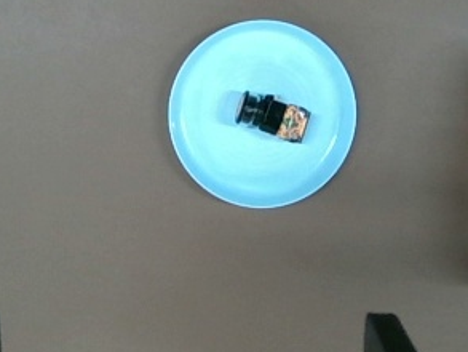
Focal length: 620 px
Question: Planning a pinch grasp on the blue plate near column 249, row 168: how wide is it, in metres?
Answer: 0.185m

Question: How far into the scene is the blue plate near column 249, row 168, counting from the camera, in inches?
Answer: 24.8in

